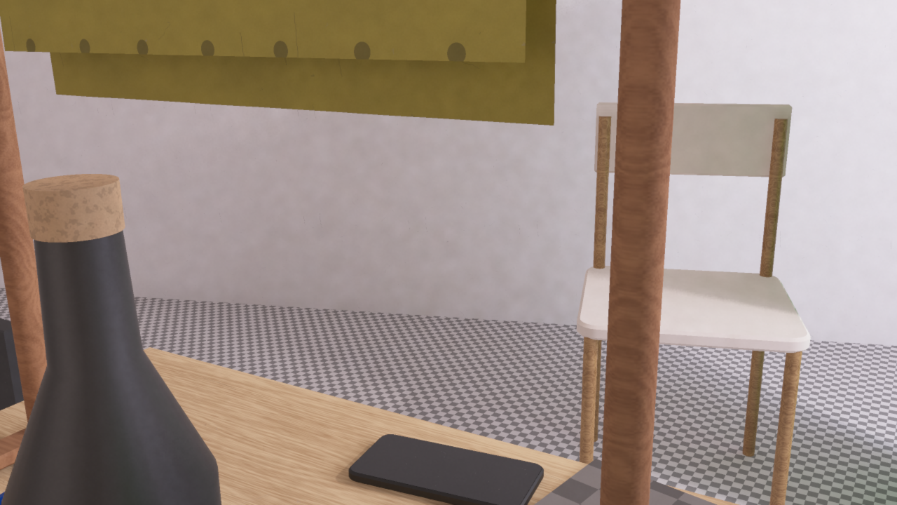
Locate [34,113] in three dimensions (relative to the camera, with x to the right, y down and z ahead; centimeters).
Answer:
(-155.0, -52.1, 312.7)

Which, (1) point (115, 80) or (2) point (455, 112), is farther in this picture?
(1) point (115, 80)

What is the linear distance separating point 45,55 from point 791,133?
2602 millimetres

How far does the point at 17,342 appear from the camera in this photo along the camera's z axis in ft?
2.25

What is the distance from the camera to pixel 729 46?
8.401ft

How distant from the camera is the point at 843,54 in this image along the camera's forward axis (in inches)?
98.45

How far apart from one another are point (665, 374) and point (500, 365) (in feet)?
1.63

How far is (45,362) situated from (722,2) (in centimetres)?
233.4

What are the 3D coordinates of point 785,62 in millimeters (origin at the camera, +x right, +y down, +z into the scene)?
(1027, -577, 2540)

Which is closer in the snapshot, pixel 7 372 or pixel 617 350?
pixel 617 350

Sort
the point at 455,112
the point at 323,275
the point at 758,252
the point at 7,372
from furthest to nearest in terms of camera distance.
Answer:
the point at 323,275 > the point at 758,252 > the point at 7,372 > the point at 455,112

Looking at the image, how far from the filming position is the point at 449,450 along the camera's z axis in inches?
27.05

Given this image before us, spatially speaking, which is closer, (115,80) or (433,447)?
(115,80)

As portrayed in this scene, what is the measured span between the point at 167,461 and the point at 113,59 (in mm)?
384

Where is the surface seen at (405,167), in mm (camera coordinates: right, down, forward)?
(-149, -292, 2883)

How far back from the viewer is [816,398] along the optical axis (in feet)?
7.70

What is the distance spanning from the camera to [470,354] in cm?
267.1

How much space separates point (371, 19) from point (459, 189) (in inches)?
96.03

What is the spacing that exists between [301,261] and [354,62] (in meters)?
2.63

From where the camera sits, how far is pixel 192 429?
0.32 meters

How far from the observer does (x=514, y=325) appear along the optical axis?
291.7cm

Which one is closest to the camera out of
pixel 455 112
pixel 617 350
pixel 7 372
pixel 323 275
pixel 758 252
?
pixel 617 350

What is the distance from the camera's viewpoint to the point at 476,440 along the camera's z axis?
71.9cm
